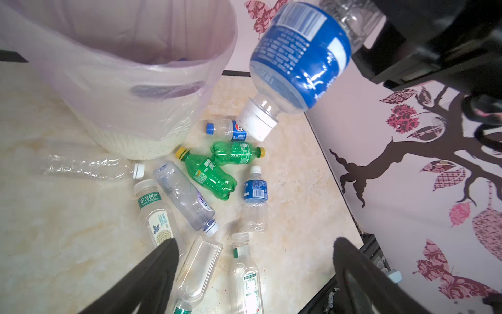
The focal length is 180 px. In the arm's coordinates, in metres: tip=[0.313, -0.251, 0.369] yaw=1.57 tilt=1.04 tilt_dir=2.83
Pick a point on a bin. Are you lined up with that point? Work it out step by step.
Bin: at (130, 108)
Going straight down, the gripper lands at: (175, 252)
Gap right in the image ~ -0.099 m
Gap up in the image ~ 0.130 m
Image right, in the arm's axes = (cos(yaw), sin(yaw)) = (cos(1.57), sin(1.57)) = (0.001, 1.000)
Image up, in the arm's axes = (-sin(yaw), cos(yaw)) = (-1.000, 0.001)
Move = gap right * image right + gap up * image up = -0.099 * (0.001, 1.000) + 0.130 * (-1.000, 0.001) = (-0.130, -0.099) m
Goal = tip + move = (0.313, -0.251) + (-0.130, -0.099) = (0.183, -0.350) m
Distance to move = sqrt((-0.130)**2 + (-0.099)**2) = 0.163 m
Lined up (within 0.02 m)? 0.163 >= 0.02, so no
